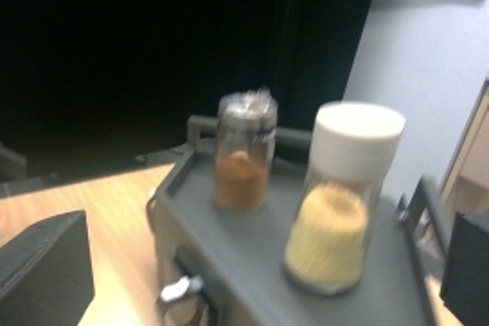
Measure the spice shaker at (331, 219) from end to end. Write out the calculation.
True span: about 15.1 cm
Opposite edges: (311, 289), (365, 104)
Span in the image = sqrt((365 - 311)^2 + (289 - 104)^2) = 193 px
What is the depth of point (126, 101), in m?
1.103
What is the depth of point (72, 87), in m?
0.989
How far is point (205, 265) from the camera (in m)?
0.321
